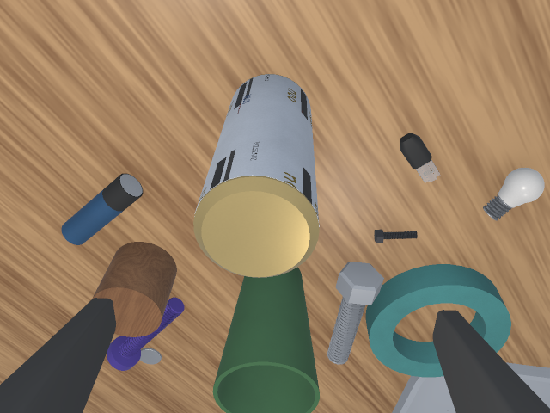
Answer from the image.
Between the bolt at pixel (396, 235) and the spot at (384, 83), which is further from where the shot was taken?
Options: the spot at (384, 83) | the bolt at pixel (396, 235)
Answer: the bolt at pixel (396, 235)
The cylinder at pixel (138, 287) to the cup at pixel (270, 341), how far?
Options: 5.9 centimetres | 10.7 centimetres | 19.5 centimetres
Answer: 10.7 centimetres
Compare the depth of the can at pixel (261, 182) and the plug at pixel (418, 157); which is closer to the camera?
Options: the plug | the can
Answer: the can
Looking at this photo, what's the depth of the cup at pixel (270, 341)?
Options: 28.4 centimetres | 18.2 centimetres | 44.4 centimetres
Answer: 28.4 centimetres
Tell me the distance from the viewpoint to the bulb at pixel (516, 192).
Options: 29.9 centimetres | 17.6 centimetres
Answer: 29.9 centimetres
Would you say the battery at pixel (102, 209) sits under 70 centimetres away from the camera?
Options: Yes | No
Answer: Yes
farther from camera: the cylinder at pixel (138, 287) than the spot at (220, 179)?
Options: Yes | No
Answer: Yes
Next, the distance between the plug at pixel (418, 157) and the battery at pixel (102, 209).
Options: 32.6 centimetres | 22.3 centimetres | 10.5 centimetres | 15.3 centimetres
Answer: 22.3 centimetres
